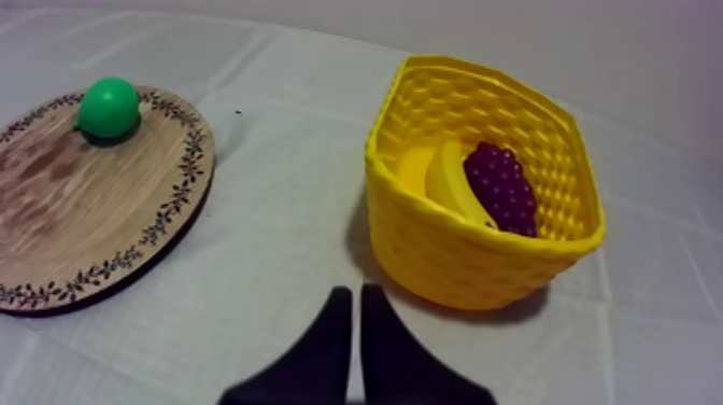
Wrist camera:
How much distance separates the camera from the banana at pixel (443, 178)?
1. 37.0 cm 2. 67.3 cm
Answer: 1.
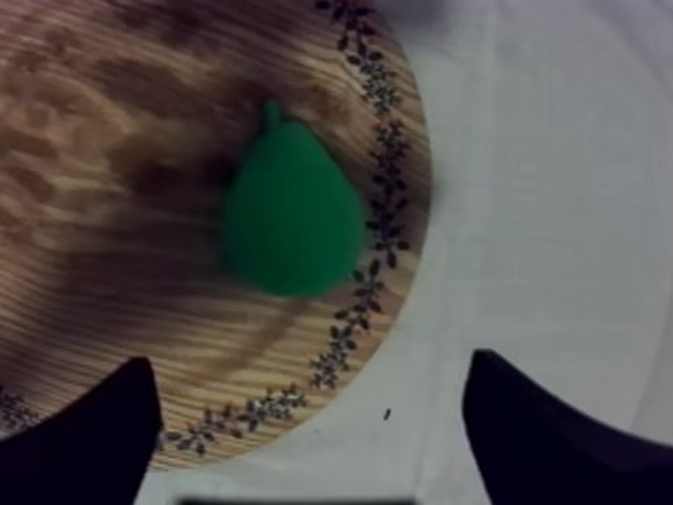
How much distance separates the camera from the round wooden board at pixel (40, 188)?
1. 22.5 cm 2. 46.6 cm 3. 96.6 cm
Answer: 1.
